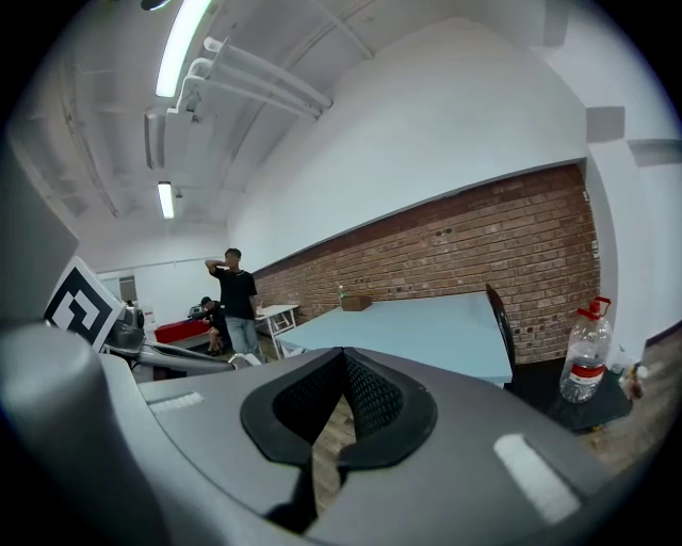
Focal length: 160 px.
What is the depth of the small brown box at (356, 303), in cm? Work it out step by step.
Actual span ~ 23.4 cm
Endpoints: (341, 303), (371, 303)
Span in the image = 371 - 341 = 30 px
Depth = focal length * actual span / span in the image = 160 * 23.4 / 30 = 124.8 cm
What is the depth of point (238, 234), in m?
3.09
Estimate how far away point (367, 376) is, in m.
0.08
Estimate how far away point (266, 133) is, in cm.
159.6
